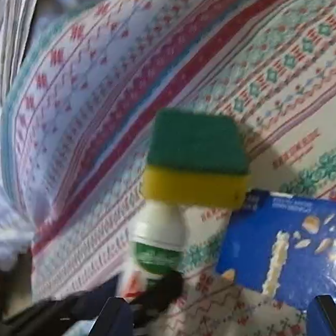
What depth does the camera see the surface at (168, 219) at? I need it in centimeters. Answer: Estimated at 23.0 cm.
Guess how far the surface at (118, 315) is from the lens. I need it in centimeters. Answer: The depth is 9.5 cm.
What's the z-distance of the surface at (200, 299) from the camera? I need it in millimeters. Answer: I'd estimate 274 mm.
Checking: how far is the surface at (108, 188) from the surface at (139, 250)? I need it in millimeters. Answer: My estimate is 176 mm.
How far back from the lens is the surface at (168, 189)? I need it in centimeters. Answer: I'd estimate 22.3 cm.
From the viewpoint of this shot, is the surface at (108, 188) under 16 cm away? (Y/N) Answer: N
